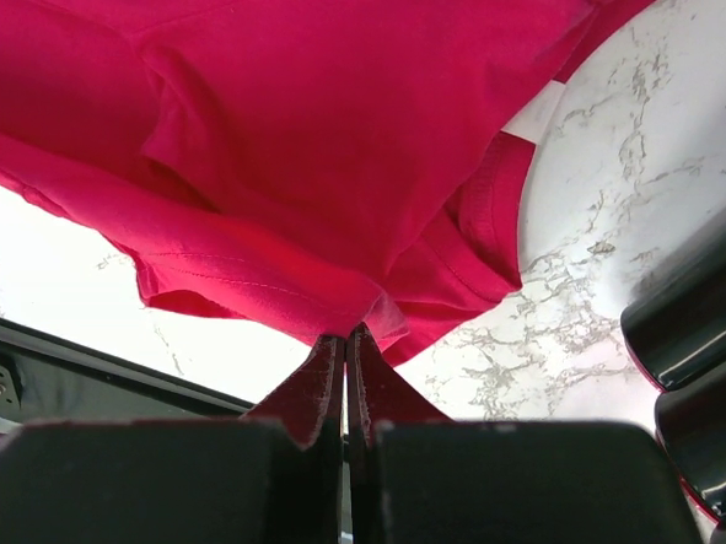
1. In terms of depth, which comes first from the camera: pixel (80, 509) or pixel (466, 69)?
pixel (80, 509)
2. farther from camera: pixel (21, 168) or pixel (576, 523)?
pixel (21, 168)
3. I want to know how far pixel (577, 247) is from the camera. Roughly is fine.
26 centimeters
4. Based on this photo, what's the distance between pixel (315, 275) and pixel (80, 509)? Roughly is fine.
14 centimeters
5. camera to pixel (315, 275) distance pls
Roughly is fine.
17 centimeters
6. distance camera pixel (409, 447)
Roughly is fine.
3 centimeters
